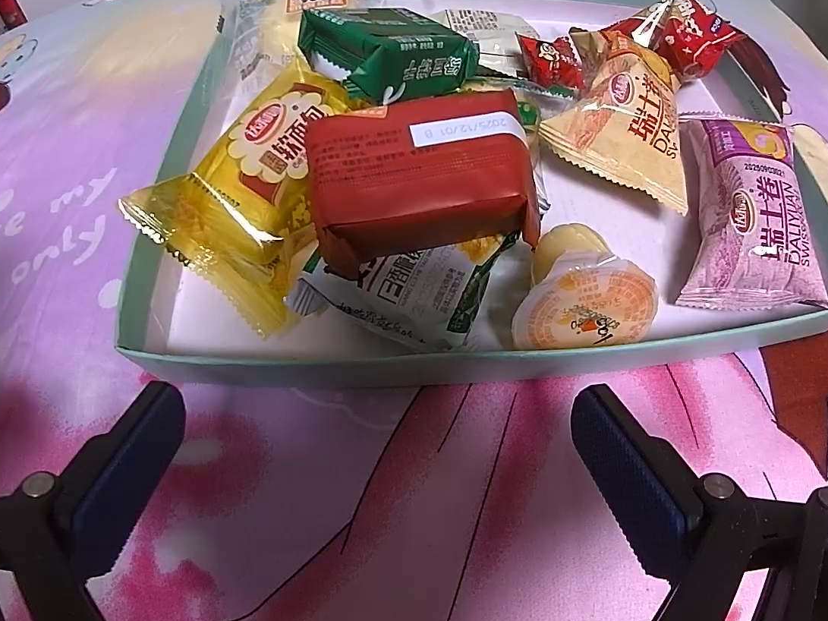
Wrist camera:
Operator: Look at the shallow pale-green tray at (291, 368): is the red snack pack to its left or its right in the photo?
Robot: right
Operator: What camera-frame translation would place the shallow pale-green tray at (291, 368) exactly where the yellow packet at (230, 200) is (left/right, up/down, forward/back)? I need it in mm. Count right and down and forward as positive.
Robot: (-22, -52, 11)
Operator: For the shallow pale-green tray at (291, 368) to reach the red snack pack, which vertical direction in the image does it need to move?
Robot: up
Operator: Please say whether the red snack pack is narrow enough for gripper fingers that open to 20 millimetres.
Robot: no
